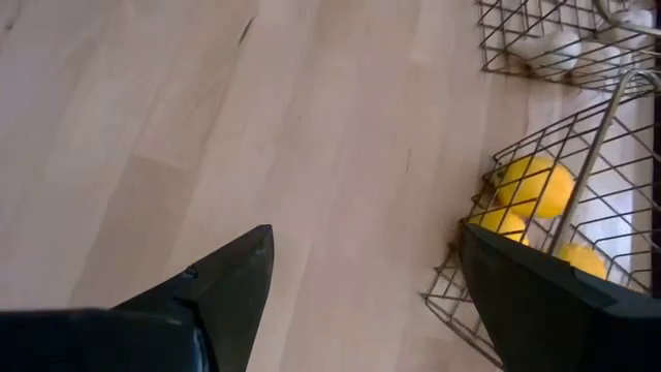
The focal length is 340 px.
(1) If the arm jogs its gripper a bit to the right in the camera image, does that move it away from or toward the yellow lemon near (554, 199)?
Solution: Toward.
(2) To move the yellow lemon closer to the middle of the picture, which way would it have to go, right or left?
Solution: Left.
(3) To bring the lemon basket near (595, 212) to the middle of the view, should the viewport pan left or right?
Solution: Right.
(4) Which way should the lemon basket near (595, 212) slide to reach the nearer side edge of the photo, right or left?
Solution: Right.
